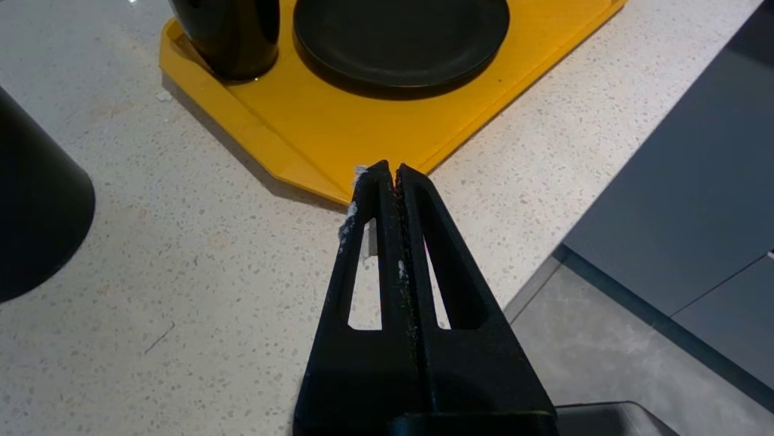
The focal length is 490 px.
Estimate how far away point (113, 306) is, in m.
0.340
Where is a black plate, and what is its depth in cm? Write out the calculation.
Position in the image: (402, 9)
Opposite edges: (294, 19), (508, 19)
Apparent size = 508 - 294 = 214 px
True size ≈ 20.1 cm
Distance from the camera = focal length * true size / apparent size = 490 * 20.1 / 214 = 46.0 cm
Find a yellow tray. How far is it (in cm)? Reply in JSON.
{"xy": [315, 129], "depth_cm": 41.3}
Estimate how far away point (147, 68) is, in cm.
46.7
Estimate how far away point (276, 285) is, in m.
0.344
